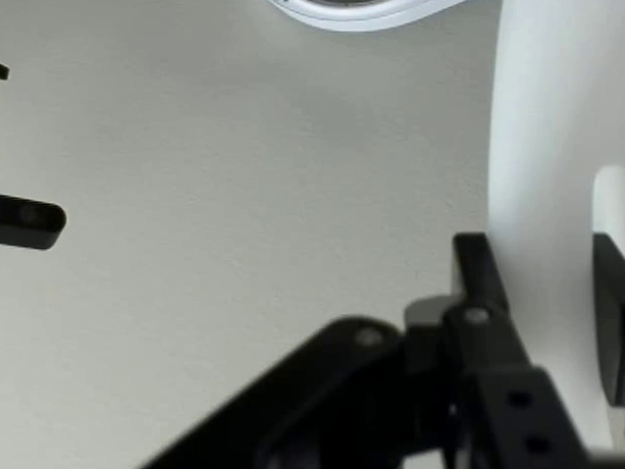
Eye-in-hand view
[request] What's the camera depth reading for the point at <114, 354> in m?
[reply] around 1.29 metres
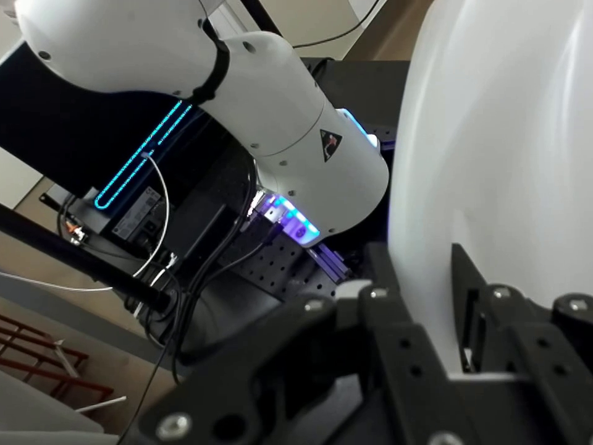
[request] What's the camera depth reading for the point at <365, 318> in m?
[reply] around 0.11 metres
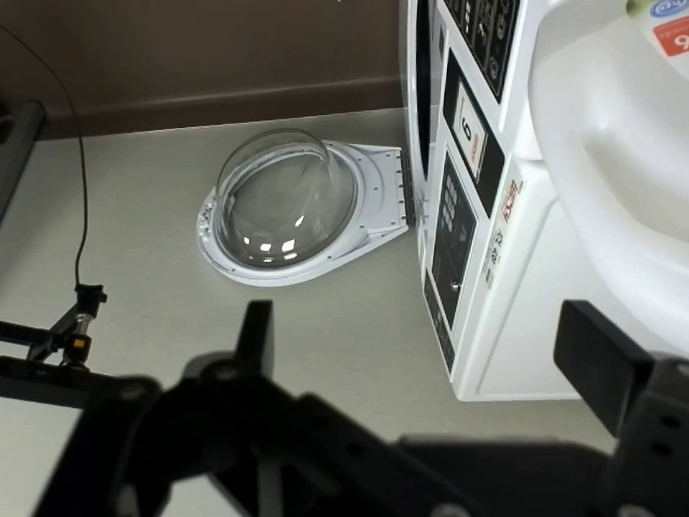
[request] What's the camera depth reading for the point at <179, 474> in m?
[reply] around 0.11 metres
